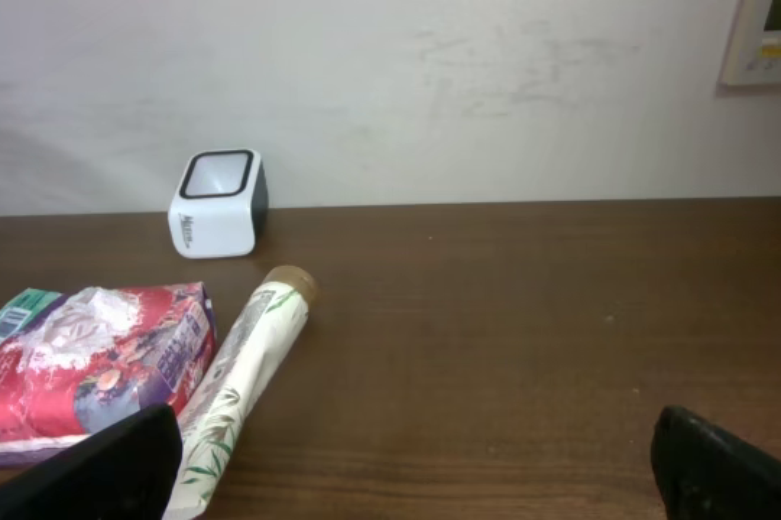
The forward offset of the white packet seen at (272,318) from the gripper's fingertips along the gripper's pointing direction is 22.3 centimetres.
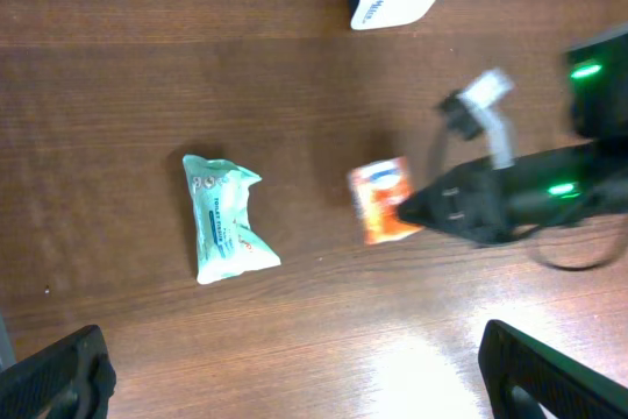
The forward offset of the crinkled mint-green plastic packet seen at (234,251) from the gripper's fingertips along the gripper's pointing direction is 23.1 centimetres.
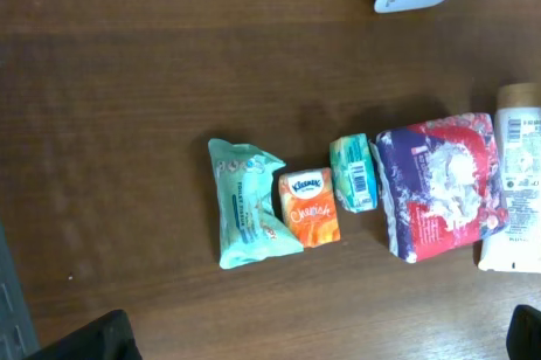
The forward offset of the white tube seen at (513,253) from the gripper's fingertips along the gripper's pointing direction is 29.0 centimetres.
